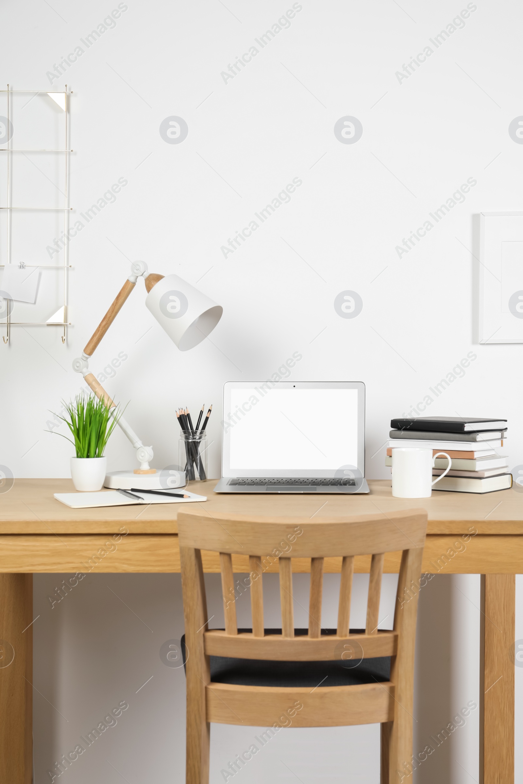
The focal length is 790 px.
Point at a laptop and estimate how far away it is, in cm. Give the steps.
Position in the image: (292, 437)
Edges: (223, 439), (363, 436)
Size in pixels = sqrt((363 - 223)**2 + (439 - 436)**2) = 140 px
Real size ~ 32.8 cm
Distance from the camera = focal length * real size / size in pixels = 790 * 32.8 / 140 = 185.1 cm
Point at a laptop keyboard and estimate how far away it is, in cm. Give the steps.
Position in the image: (298, 481)
Edges: (227, 483), (354, 483)
Size in pixels = 354 - 227 = 127 px
Real size ~ 28.5 cm
Distance from the camera = focal length * real size / size in pixels = 790 * 28.5 / 127 = 177.3 cm
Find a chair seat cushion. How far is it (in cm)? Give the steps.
Position in the image: (297, 668)
Edges: (184, 665), (390, 669)
Size in pixels = sqrt((390 - 184)**2 + (669 - 665)**2) = 206 px
Real size ~ 36.4 cm
Distance from the camera = focal length * real size / size in pixels = 790 * 36.4 / 206 = 139.6 cm
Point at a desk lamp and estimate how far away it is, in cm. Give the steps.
Position in the image: (181, 330)
Edges: (126, 488), (168, 275)
Size in pixels = sqrt((168 - 126)**2 + (488 - 275)**2) = 217 px
Real size ~ 48.7 cm
Distance from the camera = focal length * real size / size in pixels = 790 * 48.7 / 217 = 177.3 cm
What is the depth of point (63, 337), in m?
2.008
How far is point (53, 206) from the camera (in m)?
2.014
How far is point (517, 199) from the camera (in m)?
1.989
